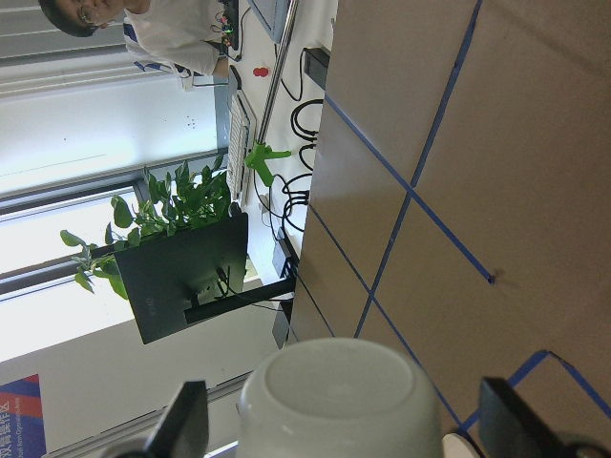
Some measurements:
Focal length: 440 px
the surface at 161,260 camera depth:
103.7 cm
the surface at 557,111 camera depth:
36.7 cm
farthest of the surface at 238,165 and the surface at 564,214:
the surface at 238,165
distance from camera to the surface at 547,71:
36.5 cm
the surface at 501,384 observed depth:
13.7 cm
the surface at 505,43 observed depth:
39.3 cm
